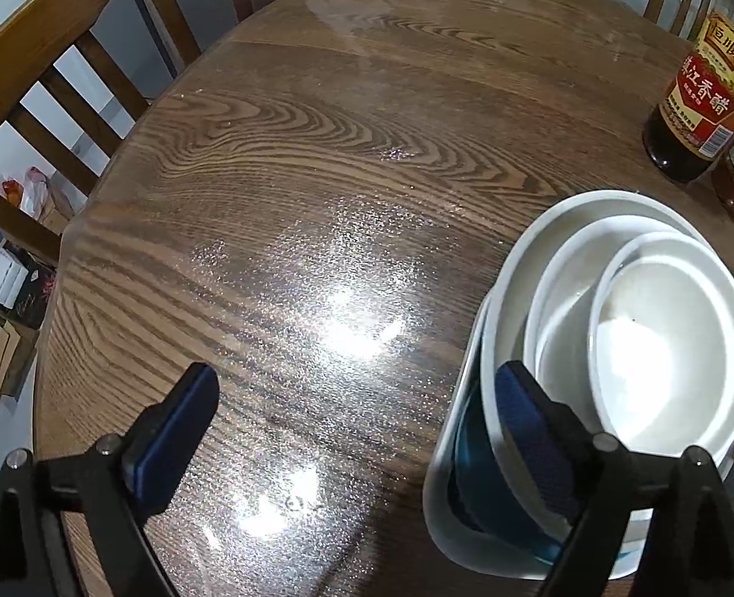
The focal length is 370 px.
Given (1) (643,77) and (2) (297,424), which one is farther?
(1) (643,77)

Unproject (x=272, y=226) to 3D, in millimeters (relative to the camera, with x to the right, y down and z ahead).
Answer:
(-53, -40, 199)

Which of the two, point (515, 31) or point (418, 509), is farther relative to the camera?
point (515, 31)

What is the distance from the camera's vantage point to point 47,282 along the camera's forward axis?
3.006ft

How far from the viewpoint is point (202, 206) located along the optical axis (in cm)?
20.5

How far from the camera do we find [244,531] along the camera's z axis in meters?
0.15

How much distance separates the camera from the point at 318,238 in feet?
0.64

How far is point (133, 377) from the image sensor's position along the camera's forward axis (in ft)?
0.57

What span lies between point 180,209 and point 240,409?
128 mm

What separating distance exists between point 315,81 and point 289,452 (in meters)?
0.24

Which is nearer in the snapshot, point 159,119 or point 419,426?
point 419,426

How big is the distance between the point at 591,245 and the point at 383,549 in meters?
0.16

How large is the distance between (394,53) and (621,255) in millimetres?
242

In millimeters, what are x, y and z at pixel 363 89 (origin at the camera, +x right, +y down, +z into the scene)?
(-2, -147, 232)

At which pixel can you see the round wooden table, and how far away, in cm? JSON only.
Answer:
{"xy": [299, 142], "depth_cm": 21.8}

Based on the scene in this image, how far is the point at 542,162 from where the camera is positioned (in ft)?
0.69

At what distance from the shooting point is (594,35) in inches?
10.45

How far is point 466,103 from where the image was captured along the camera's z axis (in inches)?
8.90
